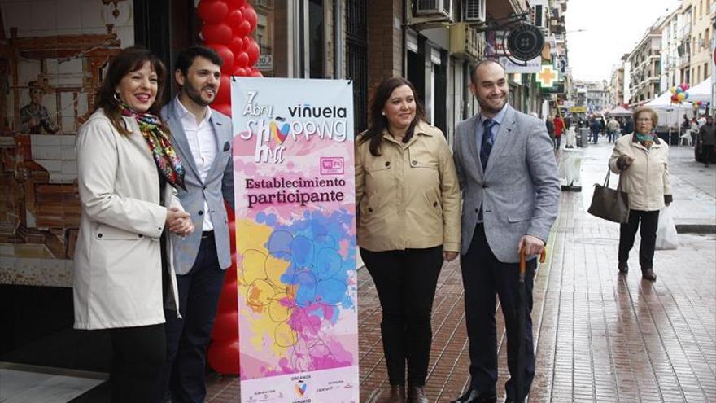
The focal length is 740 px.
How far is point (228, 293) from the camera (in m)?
4.75
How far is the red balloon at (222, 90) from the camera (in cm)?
460.2
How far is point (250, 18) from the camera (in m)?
4.88
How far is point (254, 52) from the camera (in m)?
4.93
